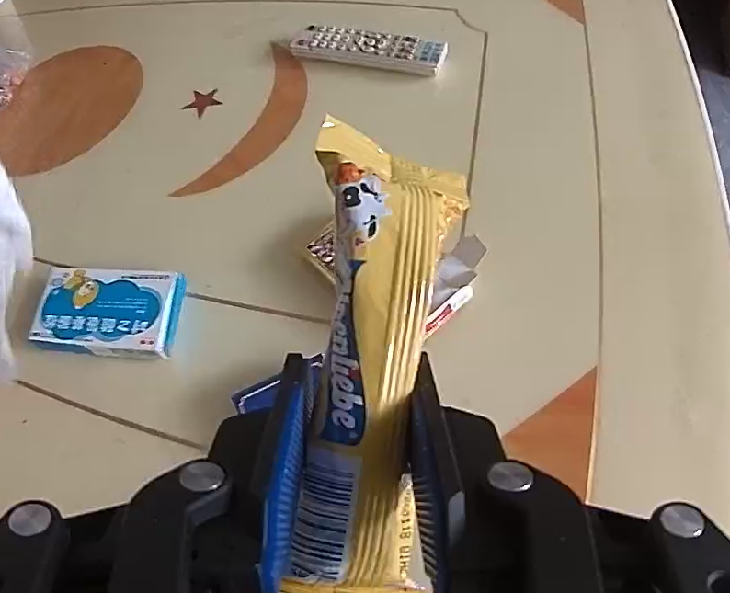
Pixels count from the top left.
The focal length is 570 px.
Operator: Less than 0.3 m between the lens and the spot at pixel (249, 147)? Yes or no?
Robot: no
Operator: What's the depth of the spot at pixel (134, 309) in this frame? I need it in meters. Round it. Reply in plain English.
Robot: The spot at pixel (134, 309) sits about 0.36 m away.
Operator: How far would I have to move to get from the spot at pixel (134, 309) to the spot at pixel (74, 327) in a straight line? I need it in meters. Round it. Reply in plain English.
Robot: 0.05 m or so.
